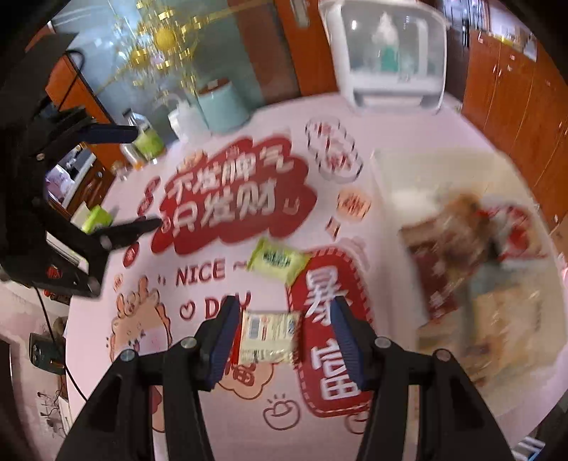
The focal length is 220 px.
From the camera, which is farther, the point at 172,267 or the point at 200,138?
the point at 200,138

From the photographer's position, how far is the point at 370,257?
0.246 meters

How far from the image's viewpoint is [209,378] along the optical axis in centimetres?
6.3

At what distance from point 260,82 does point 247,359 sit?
0.633 meters

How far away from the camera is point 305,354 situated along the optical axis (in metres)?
0.212

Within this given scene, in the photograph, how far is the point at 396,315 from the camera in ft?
0.670

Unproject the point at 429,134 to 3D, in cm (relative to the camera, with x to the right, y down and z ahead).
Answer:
(29.1, -22.1, 32.5)

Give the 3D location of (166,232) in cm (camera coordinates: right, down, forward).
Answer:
(-21.5, -2.1, 35.5)

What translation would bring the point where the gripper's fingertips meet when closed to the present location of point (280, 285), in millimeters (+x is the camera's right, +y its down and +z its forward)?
(-5, 13, 128)

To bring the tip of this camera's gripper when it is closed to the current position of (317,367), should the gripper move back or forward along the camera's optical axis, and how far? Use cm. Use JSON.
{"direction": "forward", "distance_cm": 7.2}

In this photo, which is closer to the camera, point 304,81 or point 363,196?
point 363,196

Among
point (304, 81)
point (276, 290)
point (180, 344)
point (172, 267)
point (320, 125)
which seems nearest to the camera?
point (180, 344)

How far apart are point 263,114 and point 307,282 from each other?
0.450 m

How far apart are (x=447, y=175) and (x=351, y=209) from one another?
155 millimetres

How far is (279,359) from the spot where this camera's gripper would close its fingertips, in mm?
113

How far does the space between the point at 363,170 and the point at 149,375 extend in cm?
35.2

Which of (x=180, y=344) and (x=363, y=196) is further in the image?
(x=363, y=196)

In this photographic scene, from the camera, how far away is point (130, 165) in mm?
555

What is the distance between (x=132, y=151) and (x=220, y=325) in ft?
2.091

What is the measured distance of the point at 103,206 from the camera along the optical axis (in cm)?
51.3

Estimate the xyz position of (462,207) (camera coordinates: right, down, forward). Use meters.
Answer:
(0.222, -0.046, 0.200)

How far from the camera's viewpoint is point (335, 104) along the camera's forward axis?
0.440 meters

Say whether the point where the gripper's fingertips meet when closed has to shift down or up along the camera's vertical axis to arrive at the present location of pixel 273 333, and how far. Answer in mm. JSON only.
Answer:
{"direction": "down", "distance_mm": 59}

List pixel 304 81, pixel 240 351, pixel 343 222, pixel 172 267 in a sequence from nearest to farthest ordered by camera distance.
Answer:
pixel 240 351
pixel 343 222
pixel 172 267
pixel 304 81

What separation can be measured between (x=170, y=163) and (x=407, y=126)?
568 millimetres

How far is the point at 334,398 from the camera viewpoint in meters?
0.180

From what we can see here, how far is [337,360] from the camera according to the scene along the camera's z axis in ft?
0.658
